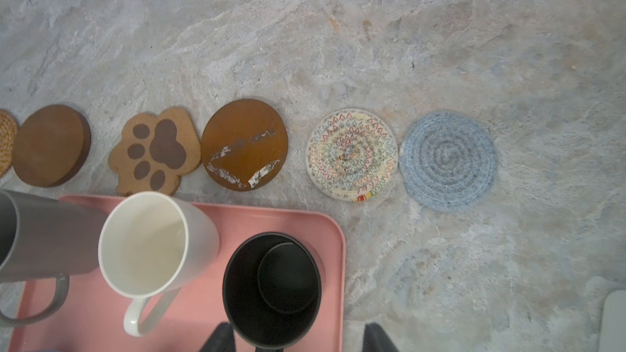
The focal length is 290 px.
Question: To put the cream woven coaster at (352, 155) where the scuffed wooden round is, should it go right or left in the photo?
A: left
B: right
Answer: A

Question: Tell me whether the grey-blue coaster at (448, 161) is left or right of the scuffed wooden round in the image.
A: left
B: right
Answer: B

Question: Is the grey-blue coaster at (448, 161) broader than 5.8 cm?
A: Yes
B: No
Answer: A

